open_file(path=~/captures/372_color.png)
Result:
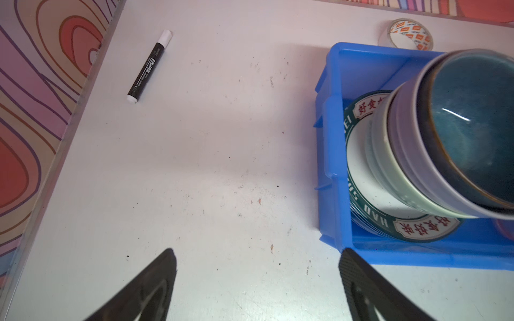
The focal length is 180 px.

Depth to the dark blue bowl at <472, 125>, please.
21.4 cm
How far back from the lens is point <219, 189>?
27.5 cm
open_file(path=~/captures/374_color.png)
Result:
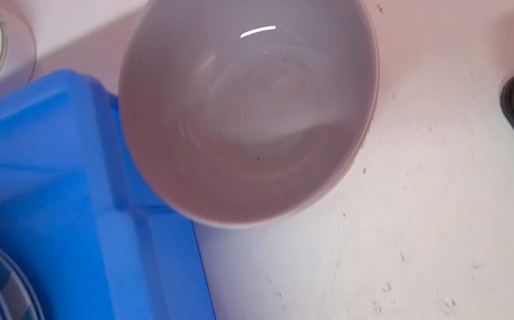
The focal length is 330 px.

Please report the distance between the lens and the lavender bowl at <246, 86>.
25.7 cm
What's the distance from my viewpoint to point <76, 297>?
27.8 cm
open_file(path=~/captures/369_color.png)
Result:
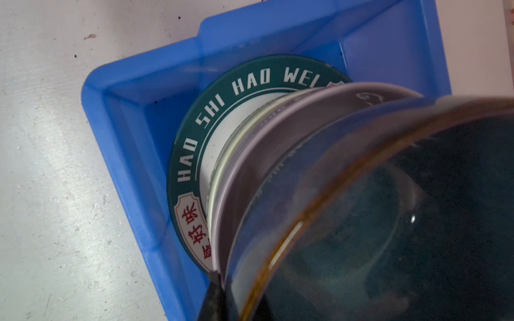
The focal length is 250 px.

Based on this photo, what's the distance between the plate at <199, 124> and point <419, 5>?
18.0 cm
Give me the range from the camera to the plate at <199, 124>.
19.8 cm
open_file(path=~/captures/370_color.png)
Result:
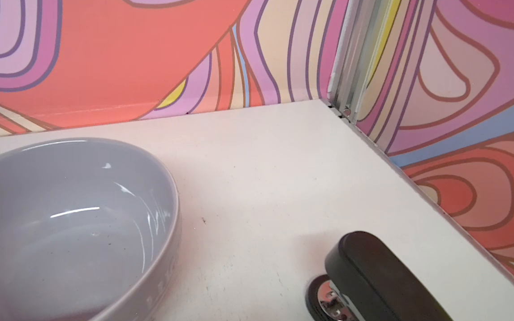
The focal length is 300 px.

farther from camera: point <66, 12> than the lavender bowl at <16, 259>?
Yes
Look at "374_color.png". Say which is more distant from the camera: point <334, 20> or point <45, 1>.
Point <45, 1>
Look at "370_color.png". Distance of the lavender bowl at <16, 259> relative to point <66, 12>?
25.9 cm
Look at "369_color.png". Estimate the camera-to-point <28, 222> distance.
21.6 cm
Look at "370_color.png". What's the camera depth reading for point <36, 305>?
17.5 cm
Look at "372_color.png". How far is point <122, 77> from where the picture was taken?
31.8 cm
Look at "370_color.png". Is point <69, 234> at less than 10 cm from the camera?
No
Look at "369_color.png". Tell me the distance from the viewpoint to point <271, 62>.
20.1 cm
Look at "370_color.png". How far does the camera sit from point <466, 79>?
32.9 cm
